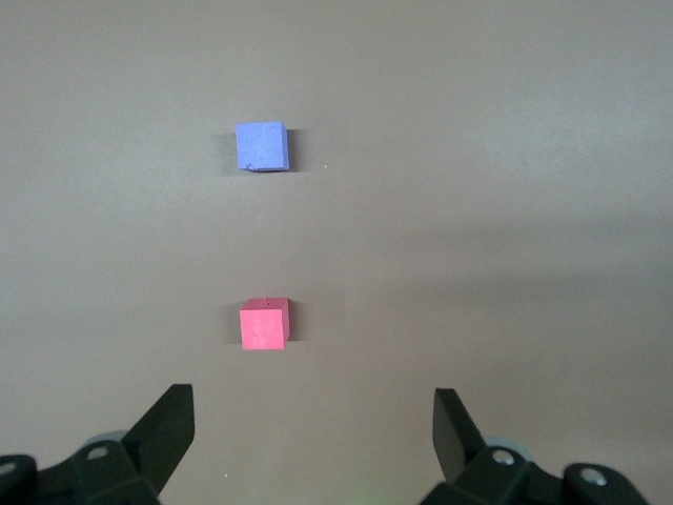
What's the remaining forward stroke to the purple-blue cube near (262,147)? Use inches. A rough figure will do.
15 in along the approach axis.
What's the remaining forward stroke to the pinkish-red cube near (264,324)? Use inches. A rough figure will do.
16 in along the approach axis.
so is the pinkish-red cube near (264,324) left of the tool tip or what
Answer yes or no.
yes
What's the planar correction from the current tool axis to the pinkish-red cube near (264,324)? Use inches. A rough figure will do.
Go 4 in to the left and 3 in down.
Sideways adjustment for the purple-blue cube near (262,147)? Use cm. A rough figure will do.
Probably 9 cm to the left.
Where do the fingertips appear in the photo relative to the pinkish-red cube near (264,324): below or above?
In the photo, the fingertips are below the pinkish-red cube near (264,324).
